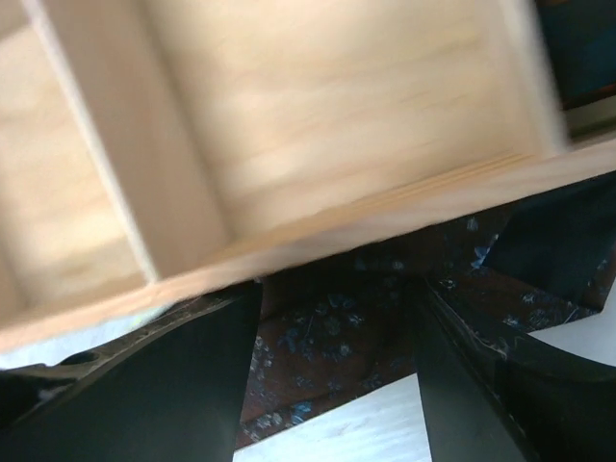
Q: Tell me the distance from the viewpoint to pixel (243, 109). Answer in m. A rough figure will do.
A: 0.15m
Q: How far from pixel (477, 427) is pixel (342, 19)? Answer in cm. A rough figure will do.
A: 12cm
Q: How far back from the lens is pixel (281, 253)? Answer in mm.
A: 109mm
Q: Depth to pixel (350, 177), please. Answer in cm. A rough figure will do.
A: 15cm
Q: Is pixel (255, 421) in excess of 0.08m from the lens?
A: yes
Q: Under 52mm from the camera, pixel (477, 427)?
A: no
